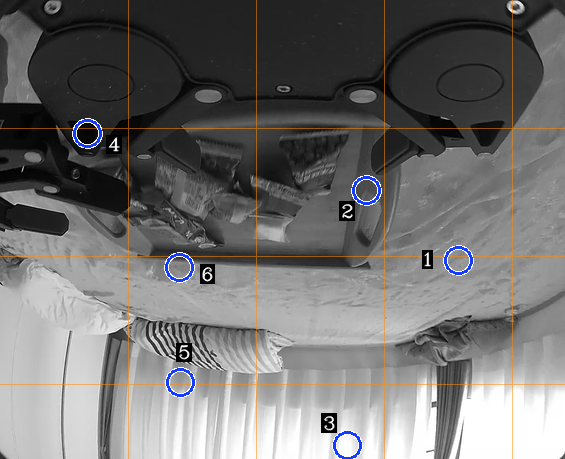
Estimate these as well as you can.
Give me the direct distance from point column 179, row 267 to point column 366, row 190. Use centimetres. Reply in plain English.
Just about 36.6 centimeters.
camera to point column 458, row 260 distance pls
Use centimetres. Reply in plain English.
Roughly 35.6 centimeters from the viewpoint.
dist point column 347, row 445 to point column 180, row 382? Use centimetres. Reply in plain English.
Around 115.0 centimeters, point to point.
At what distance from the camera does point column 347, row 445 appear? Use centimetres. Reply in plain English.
It's about 118.6 centimeters away.
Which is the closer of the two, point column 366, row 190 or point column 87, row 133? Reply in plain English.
That would be point column 87, row 133.
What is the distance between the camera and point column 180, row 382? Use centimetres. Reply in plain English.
146.8 centimeters or so.
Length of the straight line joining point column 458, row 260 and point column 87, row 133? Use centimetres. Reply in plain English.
Around 46.1 centimeters.
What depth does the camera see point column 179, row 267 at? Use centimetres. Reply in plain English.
45.7 centimeters from the camera.
